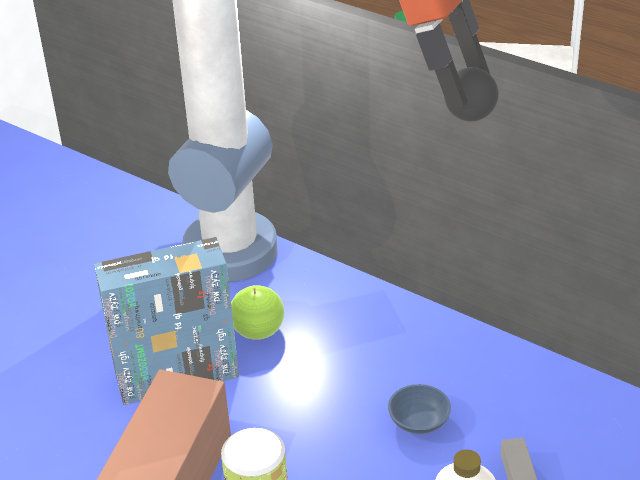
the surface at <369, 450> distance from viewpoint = 5.2ft
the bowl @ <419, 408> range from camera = 5.4ft
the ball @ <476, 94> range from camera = 5.0ft
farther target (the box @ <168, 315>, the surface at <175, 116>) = the surface at <175, 116>
